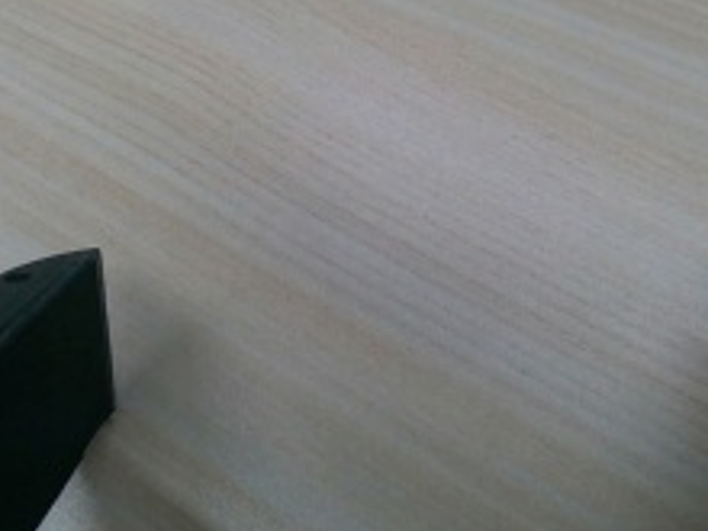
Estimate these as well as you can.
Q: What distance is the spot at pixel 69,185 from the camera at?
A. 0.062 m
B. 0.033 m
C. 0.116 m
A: C. 0.116 m
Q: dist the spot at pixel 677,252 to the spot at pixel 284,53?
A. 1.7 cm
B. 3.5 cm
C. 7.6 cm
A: C. 7.6 cm
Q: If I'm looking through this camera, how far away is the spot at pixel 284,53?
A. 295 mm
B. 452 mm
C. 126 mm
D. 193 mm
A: C. 126 mm
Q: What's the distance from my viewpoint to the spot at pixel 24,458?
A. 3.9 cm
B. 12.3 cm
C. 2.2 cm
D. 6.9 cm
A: D. 6.9 cm
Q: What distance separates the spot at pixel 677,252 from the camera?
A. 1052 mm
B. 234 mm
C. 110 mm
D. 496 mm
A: C. 110 mm
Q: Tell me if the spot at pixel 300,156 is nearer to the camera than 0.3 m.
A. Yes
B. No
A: A. Yes
